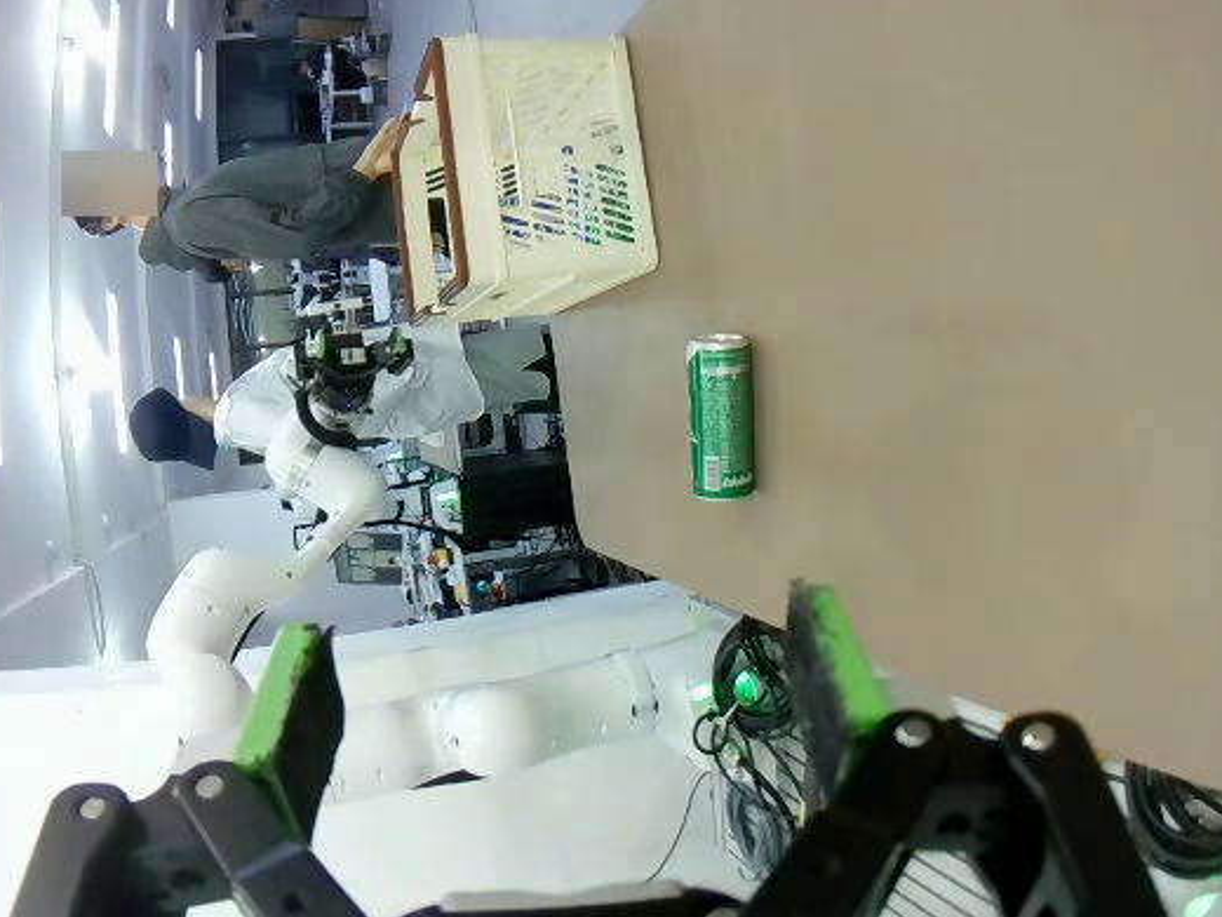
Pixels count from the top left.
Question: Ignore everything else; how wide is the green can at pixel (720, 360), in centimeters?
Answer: Around 4.9 cm across.

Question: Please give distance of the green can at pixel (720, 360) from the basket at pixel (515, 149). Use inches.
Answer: Best guess: 11.6 in.

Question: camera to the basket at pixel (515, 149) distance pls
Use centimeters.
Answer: About 79.0 cm from the camera.

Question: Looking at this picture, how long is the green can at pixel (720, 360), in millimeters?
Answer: close to 133 mm

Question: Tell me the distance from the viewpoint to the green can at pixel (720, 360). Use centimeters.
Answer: Looks like 66.4 cm.

